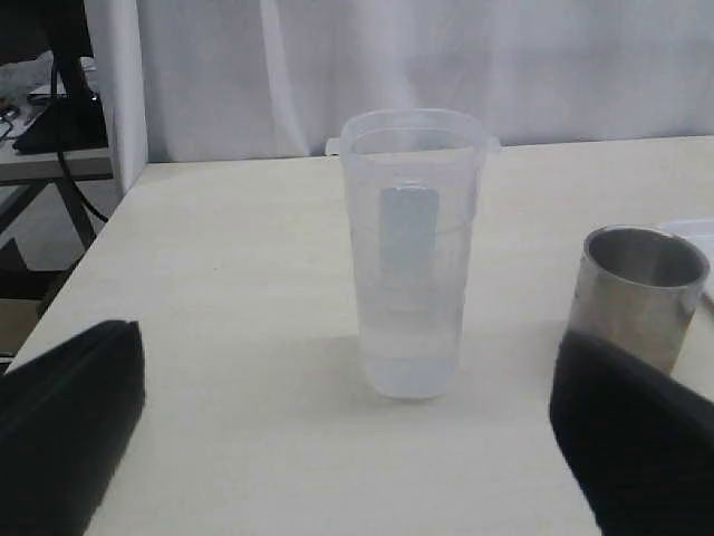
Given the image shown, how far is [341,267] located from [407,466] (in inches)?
7.94

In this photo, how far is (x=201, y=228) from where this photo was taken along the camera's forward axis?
546 mm

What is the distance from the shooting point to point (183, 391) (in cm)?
36.6

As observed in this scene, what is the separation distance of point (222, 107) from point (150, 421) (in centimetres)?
40.2

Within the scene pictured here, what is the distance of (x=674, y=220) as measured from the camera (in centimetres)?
52.4

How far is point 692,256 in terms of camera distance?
1.111ft

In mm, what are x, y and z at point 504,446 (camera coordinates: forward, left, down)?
(319, -86, 117)

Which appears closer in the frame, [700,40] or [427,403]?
[427,403]

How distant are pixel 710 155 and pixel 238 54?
0.552 m

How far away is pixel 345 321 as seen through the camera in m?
0.419

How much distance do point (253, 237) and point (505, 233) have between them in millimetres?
239

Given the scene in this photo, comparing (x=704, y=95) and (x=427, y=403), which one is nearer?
(x=427, y=403)

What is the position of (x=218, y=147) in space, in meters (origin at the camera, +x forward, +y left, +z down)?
(0.673, 0.167, -0.116)

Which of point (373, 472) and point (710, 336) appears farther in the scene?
point (710, 336)

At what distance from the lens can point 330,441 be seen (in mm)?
328

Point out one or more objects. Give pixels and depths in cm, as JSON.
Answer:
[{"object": "container", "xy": [412, 251], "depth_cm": 28.7}]

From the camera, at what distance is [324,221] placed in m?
0.547

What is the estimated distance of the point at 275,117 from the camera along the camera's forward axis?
0.651 meters
